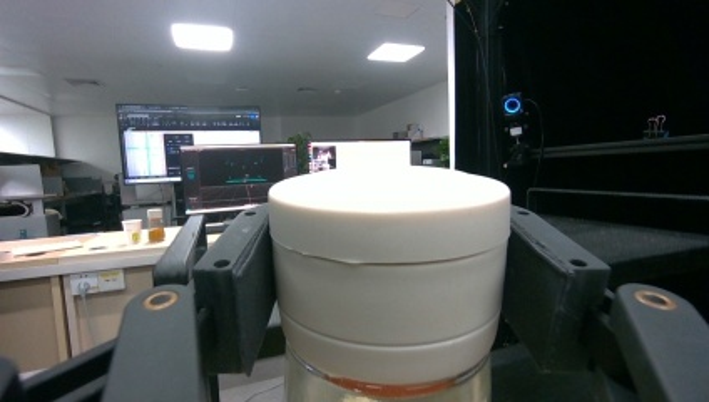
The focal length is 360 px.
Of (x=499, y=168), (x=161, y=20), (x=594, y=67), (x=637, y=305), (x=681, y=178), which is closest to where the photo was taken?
(x=637, y=305)

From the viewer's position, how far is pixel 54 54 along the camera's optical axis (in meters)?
3.289

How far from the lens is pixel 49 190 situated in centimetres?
399.7

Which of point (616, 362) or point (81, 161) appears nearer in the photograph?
point (616, 362)

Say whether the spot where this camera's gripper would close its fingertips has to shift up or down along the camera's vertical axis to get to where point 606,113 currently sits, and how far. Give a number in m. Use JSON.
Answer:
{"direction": "up", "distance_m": 0.259}

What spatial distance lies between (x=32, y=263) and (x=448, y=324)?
4.809 ft

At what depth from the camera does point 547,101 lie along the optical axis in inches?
45.25

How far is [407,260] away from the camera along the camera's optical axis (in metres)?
0.067

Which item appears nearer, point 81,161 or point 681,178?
point 681,178

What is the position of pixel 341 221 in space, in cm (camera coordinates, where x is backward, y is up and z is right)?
(-6.7, -0.4, -0.2)

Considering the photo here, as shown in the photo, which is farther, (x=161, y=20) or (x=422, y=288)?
(x=161, y=20)

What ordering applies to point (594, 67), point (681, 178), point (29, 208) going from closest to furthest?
point (681, 178) < point (594, 67) < point (29, 208)

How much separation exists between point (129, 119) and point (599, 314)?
13.123 ft

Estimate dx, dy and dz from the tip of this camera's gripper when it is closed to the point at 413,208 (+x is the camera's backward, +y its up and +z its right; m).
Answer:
(0.047, 0.006, 0.001)

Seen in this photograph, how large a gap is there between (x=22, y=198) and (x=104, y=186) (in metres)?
1.846

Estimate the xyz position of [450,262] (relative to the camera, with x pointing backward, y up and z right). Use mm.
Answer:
(-69, -11, 18)

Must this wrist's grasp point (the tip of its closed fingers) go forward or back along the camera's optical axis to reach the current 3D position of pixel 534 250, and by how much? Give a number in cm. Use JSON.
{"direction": "back", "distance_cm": 3.5}

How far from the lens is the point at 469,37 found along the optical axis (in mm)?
1229

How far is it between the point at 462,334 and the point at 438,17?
3247mm

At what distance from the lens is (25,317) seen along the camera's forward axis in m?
1.121

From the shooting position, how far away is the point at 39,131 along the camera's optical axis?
4717mm

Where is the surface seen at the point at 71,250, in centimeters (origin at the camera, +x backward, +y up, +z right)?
(-122.7, -16.2, -96.5)

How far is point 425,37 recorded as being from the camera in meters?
3.252

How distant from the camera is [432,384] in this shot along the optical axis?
73 millimetres

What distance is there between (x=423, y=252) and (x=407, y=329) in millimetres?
16

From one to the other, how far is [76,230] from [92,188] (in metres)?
0.661

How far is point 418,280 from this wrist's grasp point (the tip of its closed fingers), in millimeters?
46
